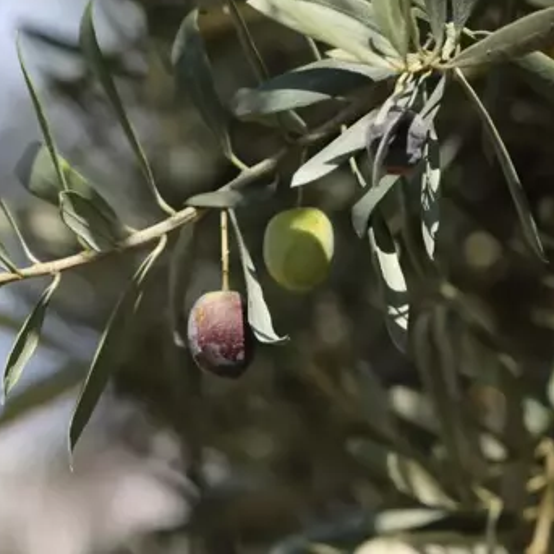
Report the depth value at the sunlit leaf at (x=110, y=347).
Approximately 15.6 inches.
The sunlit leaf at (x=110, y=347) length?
Approximately 2.1 inches.
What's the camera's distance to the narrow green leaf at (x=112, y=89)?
Approximately 15.8 inches.
